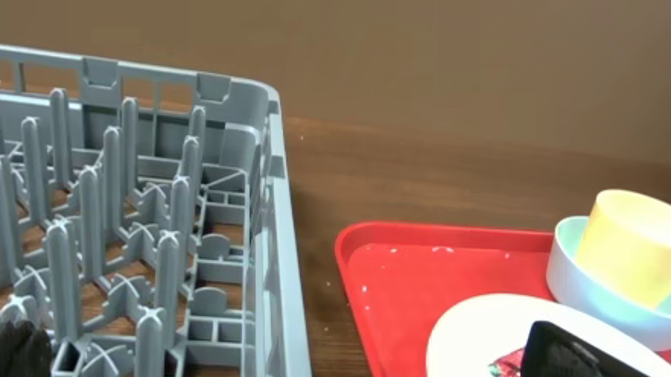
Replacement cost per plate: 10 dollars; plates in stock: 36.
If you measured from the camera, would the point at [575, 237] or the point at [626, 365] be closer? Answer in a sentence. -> Of the point at [575, 237] and the point at [626, 365], the shallower in depth is the point at [626, 365].
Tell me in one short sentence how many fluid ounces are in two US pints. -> Two US pints equal 32 US fluid ounces.
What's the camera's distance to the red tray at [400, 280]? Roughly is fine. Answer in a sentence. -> The distance between the lens and the red tray at [400, 280] is 39 cm.
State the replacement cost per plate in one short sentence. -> The replacement cost is 10 dollars per plate.
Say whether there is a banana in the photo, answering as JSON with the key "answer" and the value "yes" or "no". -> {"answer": "no"}
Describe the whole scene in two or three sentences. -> A gray plastic rack with upright pegs sits on a brown wooden surface at the left. To its right is a red tray holding a white plate, with a yellow cup-like item resting in a pale blue one. Dark gripper tips show at the bottom edge, and a plain brown wall is behind.
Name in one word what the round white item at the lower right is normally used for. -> Serving
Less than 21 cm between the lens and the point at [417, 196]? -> No
